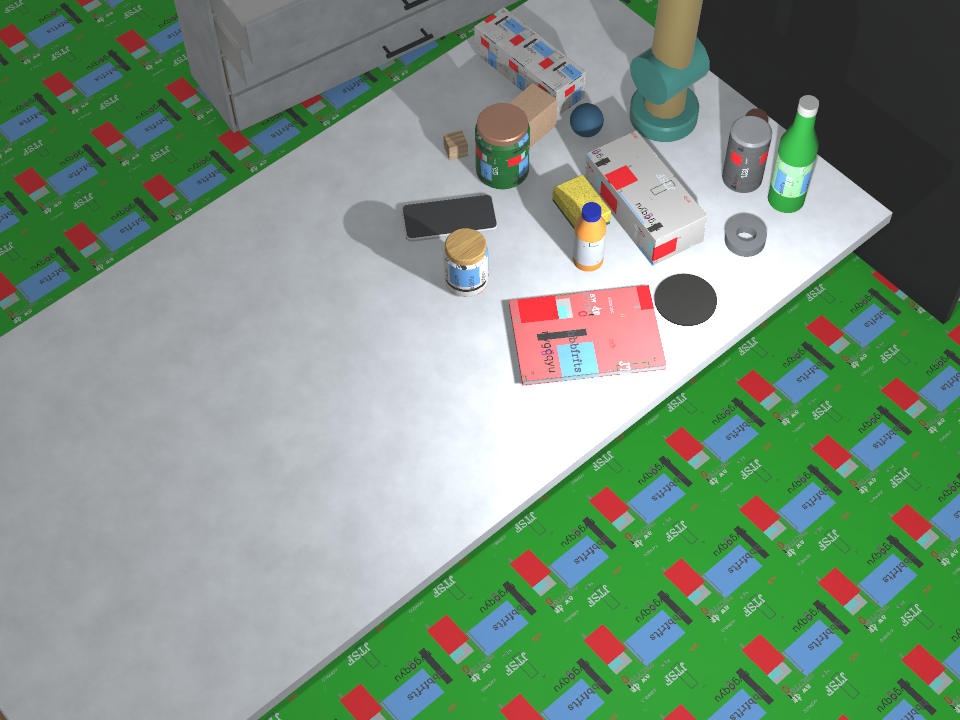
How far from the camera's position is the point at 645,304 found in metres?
2.48

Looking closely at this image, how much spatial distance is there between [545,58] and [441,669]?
3.579 ft

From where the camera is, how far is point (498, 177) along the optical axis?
2589mm

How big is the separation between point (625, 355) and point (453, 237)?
31.9 centimetres

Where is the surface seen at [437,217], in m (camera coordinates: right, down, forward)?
(-0.069, -0.230, 2.580)

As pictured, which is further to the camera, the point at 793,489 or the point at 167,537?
the point at 793,489

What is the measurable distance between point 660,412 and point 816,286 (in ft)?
1.50

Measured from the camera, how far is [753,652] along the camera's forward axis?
9.416 ft

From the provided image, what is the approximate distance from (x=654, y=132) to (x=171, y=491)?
3.248 feet

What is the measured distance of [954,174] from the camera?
116.52 inches

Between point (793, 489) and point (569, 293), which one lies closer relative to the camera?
point (569, 293)

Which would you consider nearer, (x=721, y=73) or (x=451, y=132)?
(x=451, y=132)

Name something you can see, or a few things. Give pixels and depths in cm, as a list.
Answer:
- cube (455, 145): 263.1 cm

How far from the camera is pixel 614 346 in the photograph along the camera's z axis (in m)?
2.44

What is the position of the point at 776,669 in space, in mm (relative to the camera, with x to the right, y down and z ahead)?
(530, 553, 2852)

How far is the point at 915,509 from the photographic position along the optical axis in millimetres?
3023

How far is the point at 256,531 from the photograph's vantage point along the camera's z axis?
7.496 ft

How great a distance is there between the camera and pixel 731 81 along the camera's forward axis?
3343 mm
